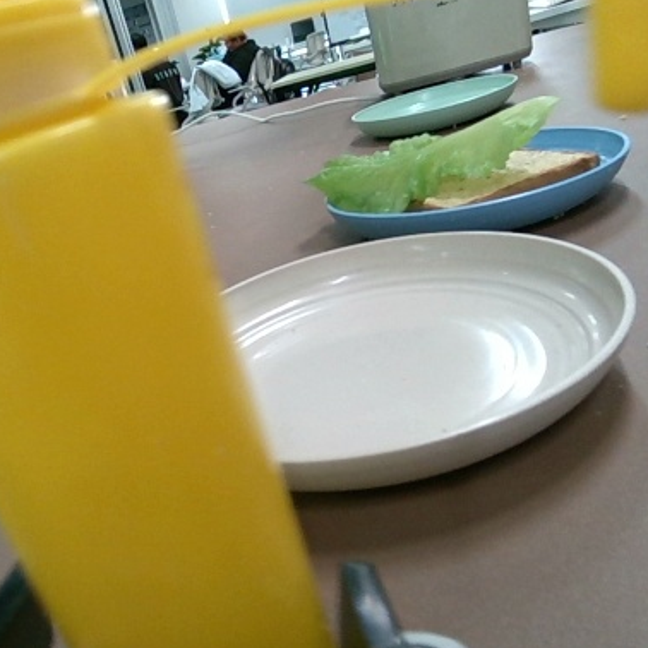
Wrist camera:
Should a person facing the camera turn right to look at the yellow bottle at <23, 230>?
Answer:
yes
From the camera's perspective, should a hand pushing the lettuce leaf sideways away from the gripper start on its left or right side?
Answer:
left
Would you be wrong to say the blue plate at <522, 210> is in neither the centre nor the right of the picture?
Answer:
yes
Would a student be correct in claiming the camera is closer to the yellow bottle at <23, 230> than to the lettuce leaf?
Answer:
yes
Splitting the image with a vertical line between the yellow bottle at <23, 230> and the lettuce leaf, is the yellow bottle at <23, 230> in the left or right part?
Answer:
left
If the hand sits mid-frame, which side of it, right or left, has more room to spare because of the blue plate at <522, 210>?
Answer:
left
